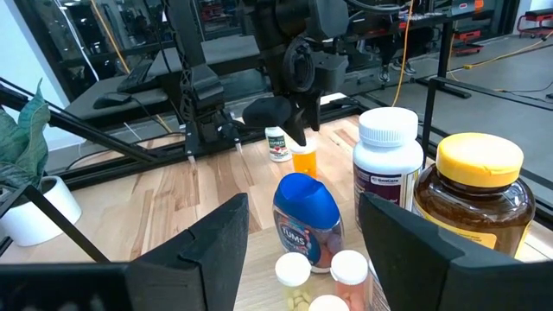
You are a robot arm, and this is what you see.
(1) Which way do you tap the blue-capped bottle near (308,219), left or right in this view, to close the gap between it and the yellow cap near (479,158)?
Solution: right
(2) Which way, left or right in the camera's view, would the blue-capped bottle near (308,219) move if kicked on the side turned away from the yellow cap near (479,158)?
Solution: right
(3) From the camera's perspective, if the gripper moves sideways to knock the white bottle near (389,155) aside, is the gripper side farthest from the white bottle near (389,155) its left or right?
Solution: left
